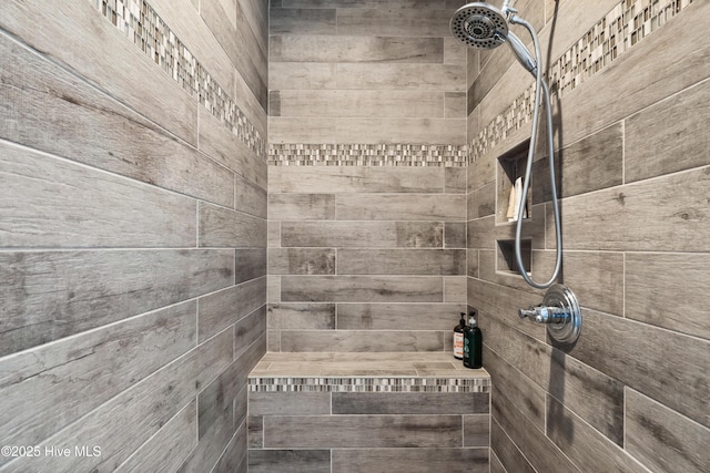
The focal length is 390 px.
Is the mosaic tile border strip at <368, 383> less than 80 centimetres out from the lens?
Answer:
No.
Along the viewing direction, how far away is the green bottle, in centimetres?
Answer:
184 centimetres.
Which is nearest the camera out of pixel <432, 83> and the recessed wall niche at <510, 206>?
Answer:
The recessed wall niche at <510, 206>.
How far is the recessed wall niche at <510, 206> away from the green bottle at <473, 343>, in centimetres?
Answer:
70 centimetres.
